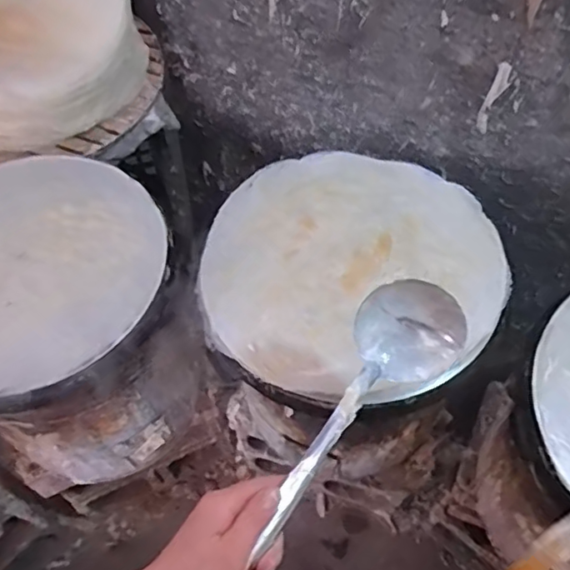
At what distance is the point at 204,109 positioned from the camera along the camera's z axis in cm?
115.6

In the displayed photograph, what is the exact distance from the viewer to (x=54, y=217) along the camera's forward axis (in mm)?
794

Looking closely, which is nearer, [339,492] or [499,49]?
[499,49]

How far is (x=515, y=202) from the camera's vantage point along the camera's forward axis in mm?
954

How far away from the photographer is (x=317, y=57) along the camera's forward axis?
3.100 feet

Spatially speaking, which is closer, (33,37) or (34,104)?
(34,104)

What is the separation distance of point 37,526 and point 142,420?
1.872ft

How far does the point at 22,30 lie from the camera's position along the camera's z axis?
3.670ft

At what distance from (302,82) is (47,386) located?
640 millimetres

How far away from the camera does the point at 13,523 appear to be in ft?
4.04

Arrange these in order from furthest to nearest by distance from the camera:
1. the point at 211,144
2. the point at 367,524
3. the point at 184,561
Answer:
the point at 367,524, the point at 211,144, the point at 184,561

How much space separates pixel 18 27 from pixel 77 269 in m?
0.63

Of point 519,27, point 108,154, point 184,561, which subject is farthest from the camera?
point 108,154

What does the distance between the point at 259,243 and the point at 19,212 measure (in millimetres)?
340

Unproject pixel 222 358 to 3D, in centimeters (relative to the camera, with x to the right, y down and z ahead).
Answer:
(-7.9, 9.4, 71.9)

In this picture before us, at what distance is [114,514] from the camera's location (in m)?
1.48

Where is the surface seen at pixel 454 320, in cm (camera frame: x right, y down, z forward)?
(15.5, 3.3, 53.5)

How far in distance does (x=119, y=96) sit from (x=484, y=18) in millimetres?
638

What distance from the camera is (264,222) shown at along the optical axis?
32.01 inches

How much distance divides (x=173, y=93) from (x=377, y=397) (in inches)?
30.26

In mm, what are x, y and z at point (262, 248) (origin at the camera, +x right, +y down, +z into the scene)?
(-31, -48, 793)

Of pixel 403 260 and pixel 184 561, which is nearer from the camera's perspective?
pixel 184 561

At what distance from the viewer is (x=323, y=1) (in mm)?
861
